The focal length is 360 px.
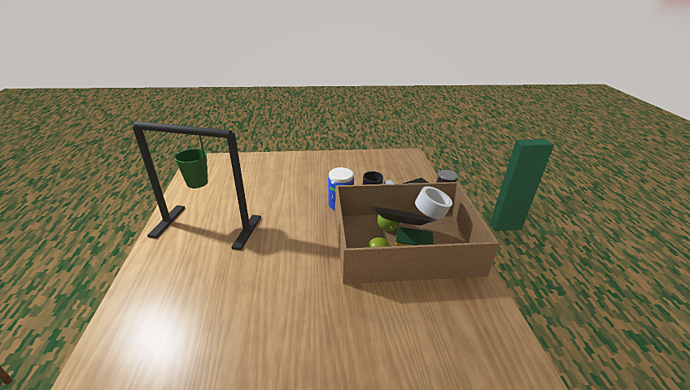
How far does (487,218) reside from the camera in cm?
272.4

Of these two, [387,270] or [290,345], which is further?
[387,270]

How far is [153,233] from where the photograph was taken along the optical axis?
3.550ft

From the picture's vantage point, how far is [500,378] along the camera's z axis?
744mm

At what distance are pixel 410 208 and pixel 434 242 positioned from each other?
15.7 cm

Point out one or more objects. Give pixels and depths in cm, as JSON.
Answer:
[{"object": "cup", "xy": [193, 169], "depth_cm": 97.2}, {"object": "sponge", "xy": [412, 237], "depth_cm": 104.9}, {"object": "plate", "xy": [403, 218], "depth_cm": 93.8}]

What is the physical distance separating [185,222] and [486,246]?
35.75 inches

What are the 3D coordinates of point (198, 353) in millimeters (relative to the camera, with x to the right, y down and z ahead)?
(-316, 345, 774)

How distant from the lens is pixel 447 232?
1130mm

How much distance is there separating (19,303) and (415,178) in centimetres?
226.2

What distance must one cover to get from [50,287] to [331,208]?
6.381 feet

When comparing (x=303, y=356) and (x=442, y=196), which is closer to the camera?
(x=303, y=356)

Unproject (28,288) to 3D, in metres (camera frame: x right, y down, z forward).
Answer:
(-1.829, 0.544, 2.069)

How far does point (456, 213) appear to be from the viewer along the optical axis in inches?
46.11

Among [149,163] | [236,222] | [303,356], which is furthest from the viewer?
[236,222]

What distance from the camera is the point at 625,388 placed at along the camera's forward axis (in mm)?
1660

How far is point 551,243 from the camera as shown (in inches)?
98.61

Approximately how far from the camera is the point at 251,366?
75.4cm
